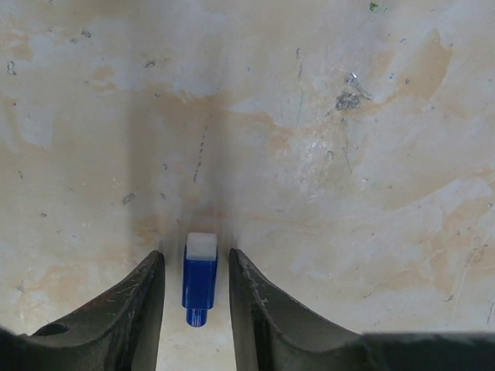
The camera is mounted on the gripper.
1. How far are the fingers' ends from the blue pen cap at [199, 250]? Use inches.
0.3
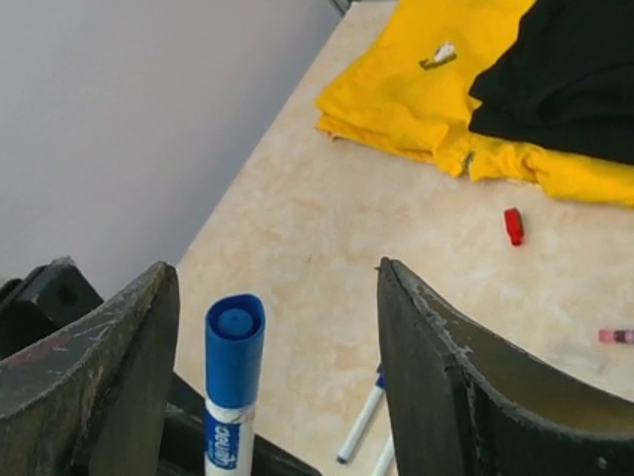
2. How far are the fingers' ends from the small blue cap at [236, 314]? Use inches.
0.9
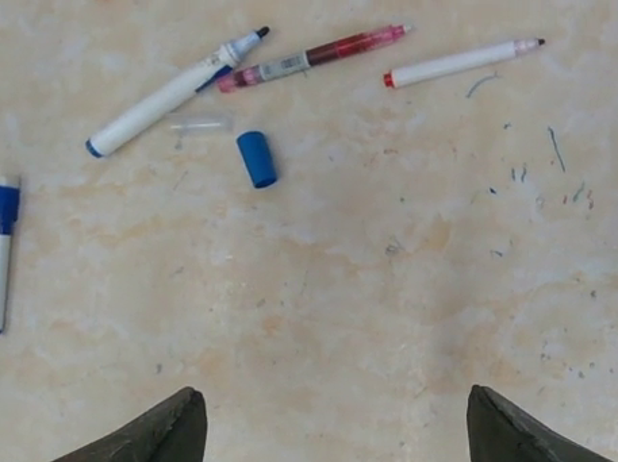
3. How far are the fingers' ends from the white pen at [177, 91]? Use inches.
11.2
